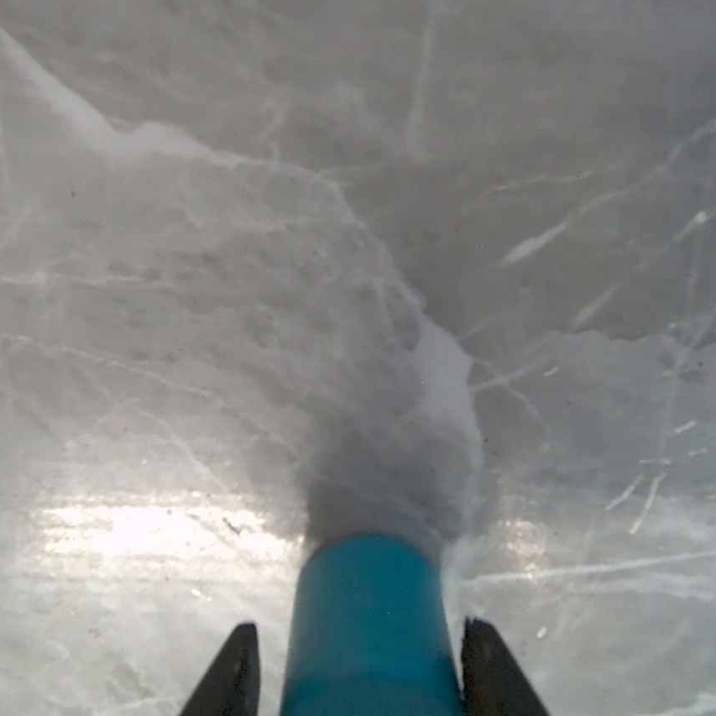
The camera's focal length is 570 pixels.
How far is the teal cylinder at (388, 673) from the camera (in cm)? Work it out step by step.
Actual span ~ 2.7 cm
Edges: (285, 693), (452, 662)
Apparent span = sqrt((452 - 285)**2 + (693 - 662)**2) = 170 px
Distance = focal length * actual span / apparent span = 570 * 2.7 / 170 = 9.1 cm
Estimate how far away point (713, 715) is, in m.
0.125
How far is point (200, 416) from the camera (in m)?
0.105
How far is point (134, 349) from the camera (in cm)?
10.2
